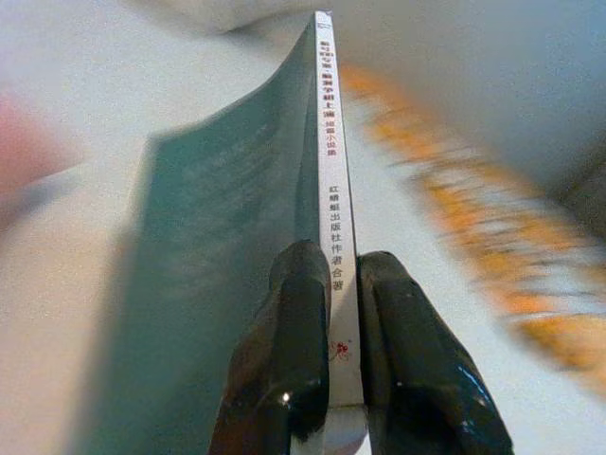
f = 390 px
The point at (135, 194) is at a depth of 13.0 inches.
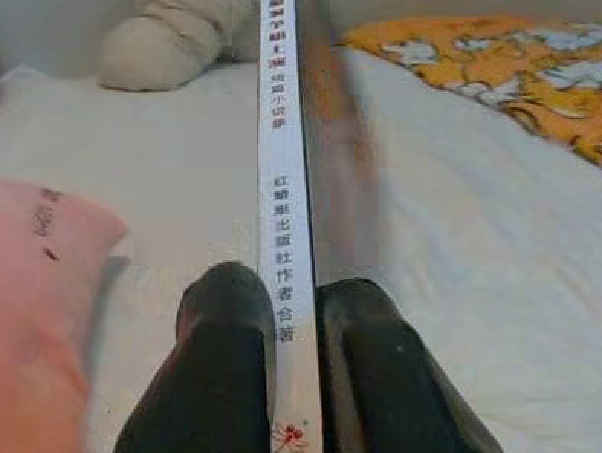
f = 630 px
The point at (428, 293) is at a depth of 21.2 inches.
